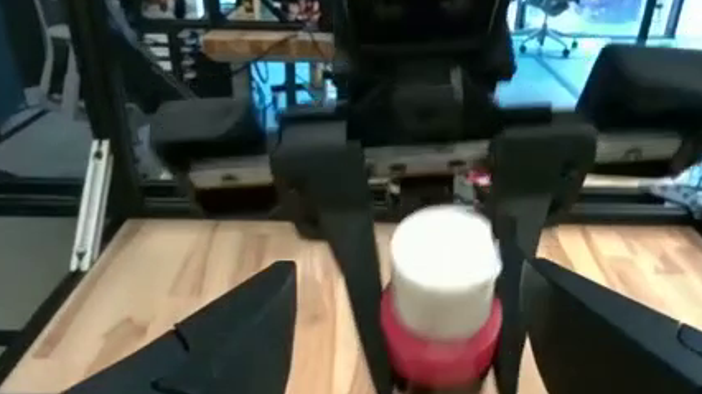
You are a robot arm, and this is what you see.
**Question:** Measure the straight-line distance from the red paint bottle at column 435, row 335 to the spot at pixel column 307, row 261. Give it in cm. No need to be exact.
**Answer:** 48 cm

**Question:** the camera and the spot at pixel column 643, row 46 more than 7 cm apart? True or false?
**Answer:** true

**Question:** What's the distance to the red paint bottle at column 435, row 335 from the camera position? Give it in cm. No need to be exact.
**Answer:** 13 cm

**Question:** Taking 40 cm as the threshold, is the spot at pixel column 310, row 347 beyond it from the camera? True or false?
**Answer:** true

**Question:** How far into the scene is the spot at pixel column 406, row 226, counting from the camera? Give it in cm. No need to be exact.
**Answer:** 13 cm

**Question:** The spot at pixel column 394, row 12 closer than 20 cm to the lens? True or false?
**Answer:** true

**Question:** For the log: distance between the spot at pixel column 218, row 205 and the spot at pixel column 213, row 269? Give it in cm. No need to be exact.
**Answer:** 40 cm

